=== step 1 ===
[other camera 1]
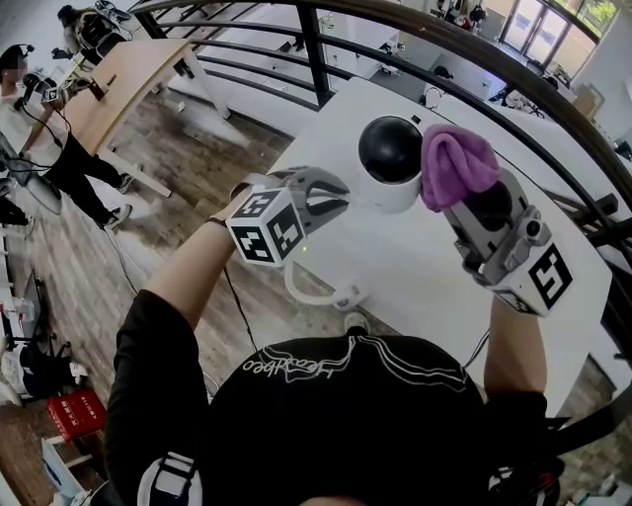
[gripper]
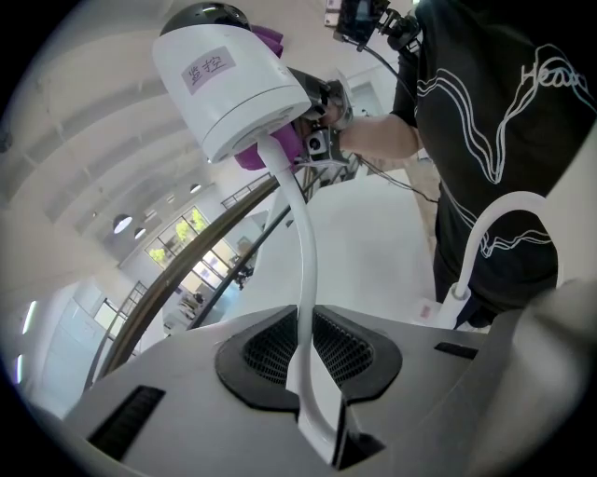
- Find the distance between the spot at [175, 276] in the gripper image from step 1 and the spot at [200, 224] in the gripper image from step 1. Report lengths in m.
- 7.40 m
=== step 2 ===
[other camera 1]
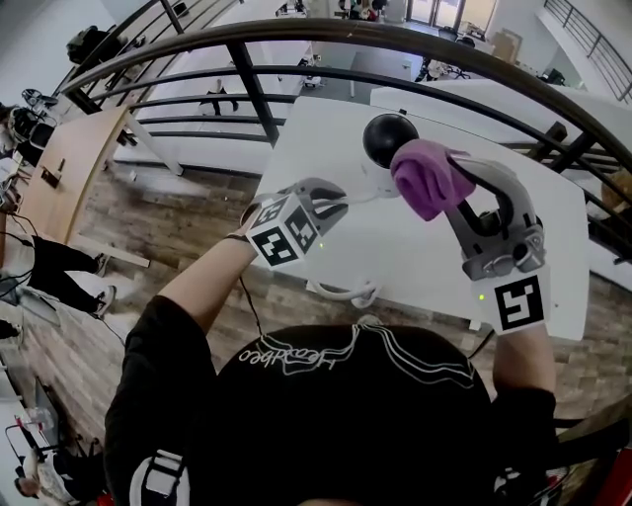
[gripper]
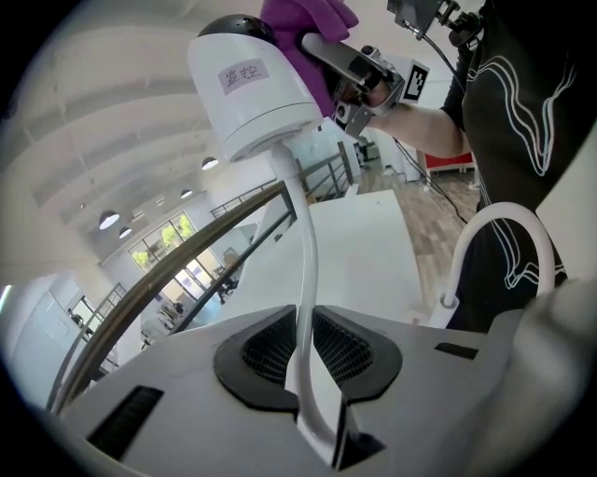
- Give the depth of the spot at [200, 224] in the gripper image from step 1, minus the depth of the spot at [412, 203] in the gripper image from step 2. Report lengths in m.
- 4.00 m
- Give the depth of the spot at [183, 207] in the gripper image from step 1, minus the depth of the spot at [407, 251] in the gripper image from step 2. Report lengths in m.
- 5.10 m
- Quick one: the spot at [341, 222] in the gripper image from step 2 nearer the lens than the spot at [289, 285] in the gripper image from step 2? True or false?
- false
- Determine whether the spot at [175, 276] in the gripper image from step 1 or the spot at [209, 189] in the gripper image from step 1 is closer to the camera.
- the spot at [175, 276] in the gripper image from step 1
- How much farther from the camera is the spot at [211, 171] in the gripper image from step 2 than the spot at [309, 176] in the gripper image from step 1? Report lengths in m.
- 1.62 m
